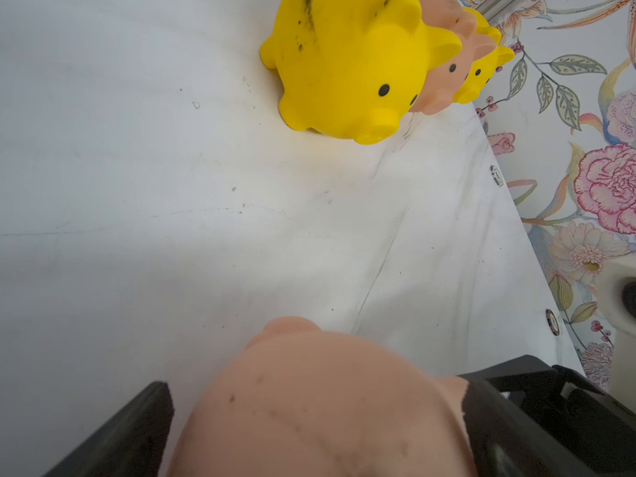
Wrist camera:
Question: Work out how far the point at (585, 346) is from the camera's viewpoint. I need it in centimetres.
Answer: 59.6 centimetres

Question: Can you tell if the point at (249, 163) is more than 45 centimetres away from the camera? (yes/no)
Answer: no

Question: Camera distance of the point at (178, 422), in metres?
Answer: 0.127 metres

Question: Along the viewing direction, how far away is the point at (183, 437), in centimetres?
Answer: 9.3 centimetres

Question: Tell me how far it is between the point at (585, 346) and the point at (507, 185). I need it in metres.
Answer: 0.328 metres

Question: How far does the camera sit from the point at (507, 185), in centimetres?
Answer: 60.0 centimetres

